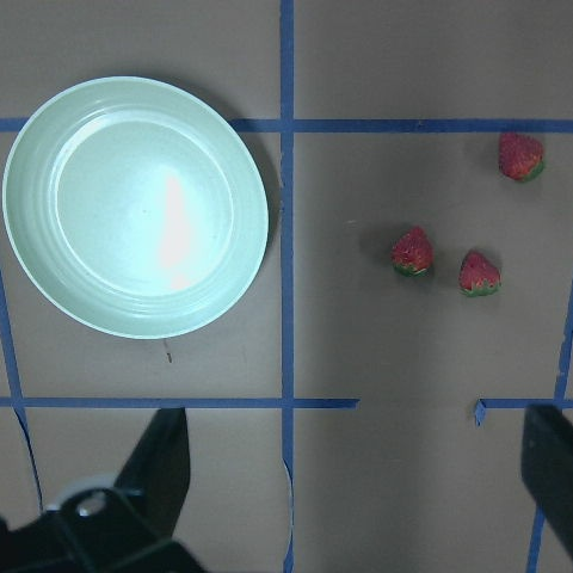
> Before grasping the mint-green plate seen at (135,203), what lateral and vertical alignment move is needed?
[A] 16 cm to the right / 4 cm up [B] 16 cm to the right / 4 cm down [C] 16 cm to the left / 4 cm up [D] 16 cm to the left / 4 cm down
C
> What forward advance puts the fingertips level with the mint-green plate?
[A] 28 cm [B] 43 cm
A
